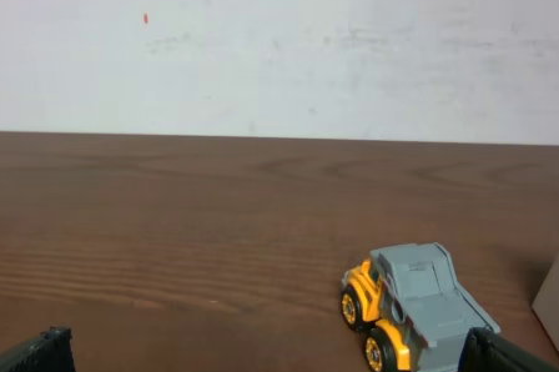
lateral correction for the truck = right
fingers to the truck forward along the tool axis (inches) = 4.9
